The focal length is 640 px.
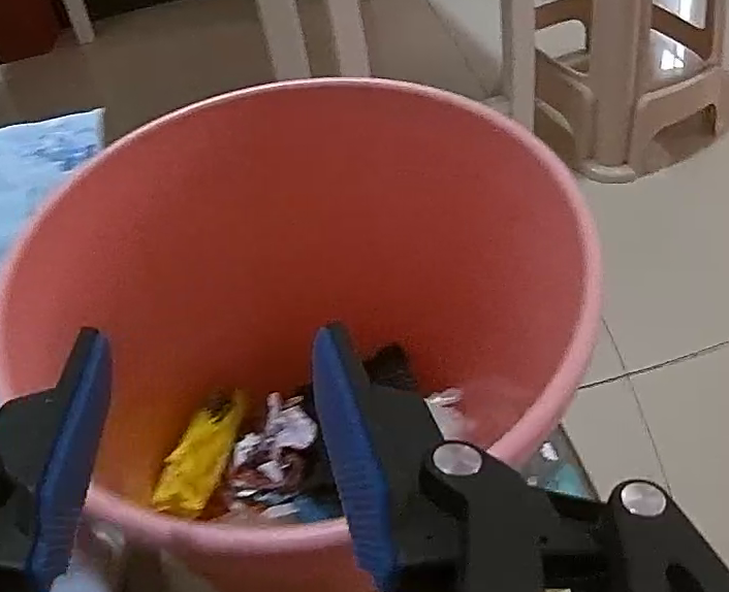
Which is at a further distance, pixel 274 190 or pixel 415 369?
pixel 415 369

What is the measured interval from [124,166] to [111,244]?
1.45 inches

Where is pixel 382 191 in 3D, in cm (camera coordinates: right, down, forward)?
(0.9, -5.0, 30.7)

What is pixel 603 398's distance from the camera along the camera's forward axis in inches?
28.86

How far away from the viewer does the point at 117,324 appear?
28.1 centimetres

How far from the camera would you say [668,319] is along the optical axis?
792 millimetres

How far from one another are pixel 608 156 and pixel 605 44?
0.18 metres

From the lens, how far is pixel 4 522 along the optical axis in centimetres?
6.9

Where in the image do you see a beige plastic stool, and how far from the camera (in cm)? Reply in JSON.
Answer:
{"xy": [625, 0], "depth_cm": 77.6}

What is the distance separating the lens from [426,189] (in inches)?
11.64

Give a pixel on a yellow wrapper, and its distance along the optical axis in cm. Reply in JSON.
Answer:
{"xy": [196, 454], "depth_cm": 32.6}

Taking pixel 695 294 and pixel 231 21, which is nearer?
pixel 695 294

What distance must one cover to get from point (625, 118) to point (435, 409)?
2.398 ft

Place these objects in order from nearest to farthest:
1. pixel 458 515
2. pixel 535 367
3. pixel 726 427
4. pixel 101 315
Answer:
pixel 458 515, pixel 535 367, pixel 101 315, pixel 726 427

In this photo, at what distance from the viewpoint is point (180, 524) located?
0.15 m

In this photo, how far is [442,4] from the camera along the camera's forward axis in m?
1.47

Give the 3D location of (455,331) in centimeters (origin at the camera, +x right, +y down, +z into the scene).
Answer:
(5.0, 2.0, 34.1)

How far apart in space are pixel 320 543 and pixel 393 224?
196mm

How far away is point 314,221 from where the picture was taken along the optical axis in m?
0.32
